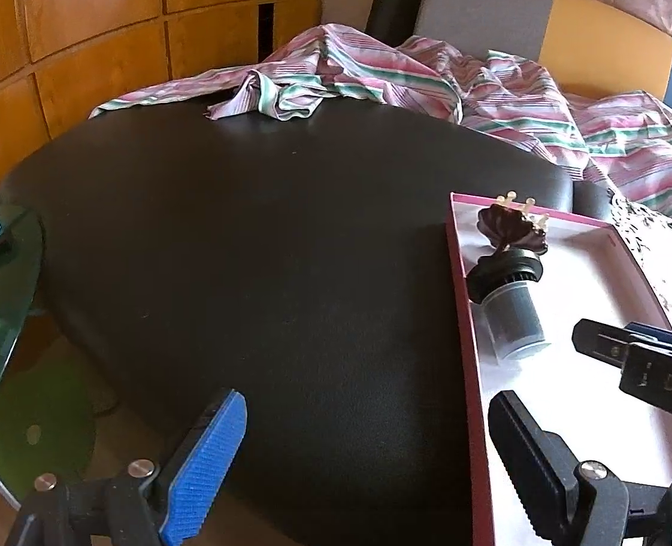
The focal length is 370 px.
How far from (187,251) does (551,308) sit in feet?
1.014

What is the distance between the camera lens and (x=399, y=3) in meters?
0.925

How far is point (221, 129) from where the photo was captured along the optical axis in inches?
19.43

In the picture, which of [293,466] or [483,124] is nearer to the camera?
[293,466]

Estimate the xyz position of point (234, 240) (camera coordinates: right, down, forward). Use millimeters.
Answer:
(-89, -29, 315)

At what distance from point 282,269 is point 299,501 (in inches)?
6.92

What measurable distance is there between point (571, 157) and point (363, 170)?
0.444 metres

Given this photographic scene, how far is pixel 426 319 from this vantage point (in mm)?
257

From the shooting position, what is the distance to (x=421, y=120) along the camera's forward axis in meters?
0.537

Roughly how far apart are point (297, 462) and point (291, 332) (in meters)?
0.090

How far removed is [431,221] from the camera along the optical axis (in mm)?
342

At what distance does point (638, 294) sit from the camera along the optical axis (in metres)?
0.250

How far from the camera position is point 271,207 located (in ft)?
1.153

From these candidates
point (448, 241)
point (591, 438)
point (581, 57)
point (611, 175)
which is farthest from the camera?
point (581, 57)

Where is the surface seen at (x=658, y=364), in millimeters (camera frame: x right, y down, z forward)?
(107, 29, 85)

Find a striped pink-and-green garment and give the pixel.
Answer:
(381,71)

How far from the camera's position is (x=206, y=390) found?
0.701 ft

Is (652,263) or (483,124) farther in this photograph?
(483,124)
